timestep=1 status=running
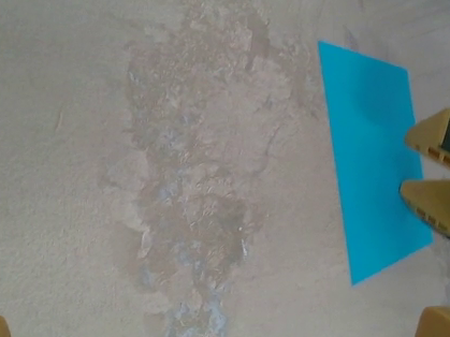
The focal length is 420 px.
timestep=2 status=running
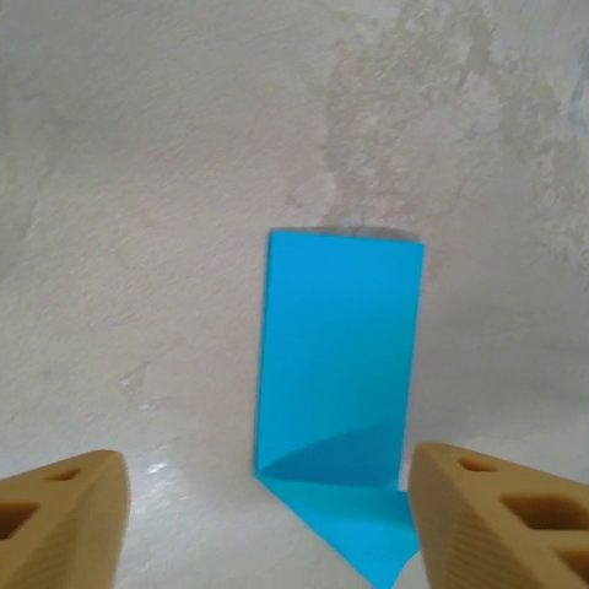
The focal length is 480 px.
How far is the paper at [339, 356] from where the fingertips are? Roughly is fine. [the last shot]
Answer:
13 cm
